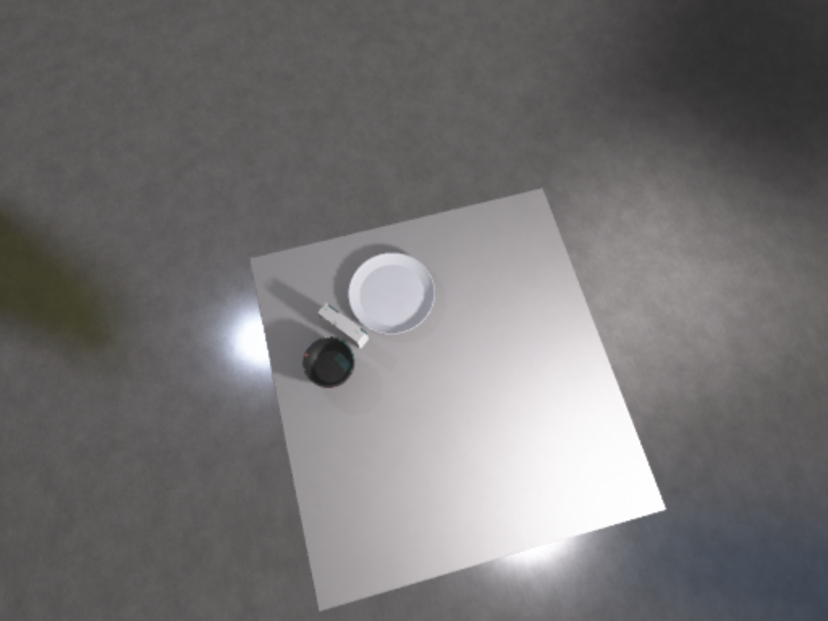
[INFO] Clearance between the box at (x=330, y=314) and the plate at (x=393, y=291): 1.5 centimeters
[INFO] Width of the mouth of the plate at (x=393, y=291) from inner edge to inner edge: 17.4 centimeters
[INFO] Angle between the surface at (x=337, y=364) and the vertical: 89°
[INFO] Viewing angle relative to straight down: 18°
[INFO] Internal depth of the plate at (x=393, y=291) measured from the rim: 1.3 centimeters
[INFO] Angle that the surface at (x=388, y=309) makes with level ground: 0°
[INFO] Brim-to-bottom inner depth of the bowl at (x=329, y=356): 4.1 centimeters
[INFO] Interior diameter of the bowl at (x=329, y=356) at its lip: 9.4 centimeters
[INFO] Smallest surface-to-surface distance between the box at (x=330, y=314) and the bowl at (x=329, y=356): 1.2 centimeters
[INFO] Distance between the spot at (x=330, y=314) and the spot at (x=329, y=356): 8.8 centimeters
